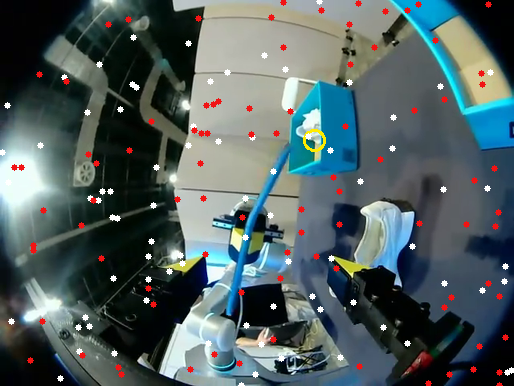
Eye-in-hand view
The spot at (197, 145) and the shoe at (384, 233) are 2.0 meters apart.
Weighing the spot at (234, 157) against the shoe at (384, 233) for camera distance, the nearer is the shoe at (384, 233).
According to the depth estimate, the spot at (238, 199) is 1.8 meters from the camera.
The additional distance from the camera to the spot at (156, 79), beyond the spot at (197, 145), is 1.3 meters.
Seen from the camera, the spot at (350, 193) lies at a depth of 0.5 meters.
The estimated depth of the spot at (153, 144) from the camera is 4.2 meters.
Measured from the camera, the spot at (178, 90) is 4.0 meters away.
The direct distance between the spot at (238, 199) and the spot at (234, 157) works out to 0.5 meters.
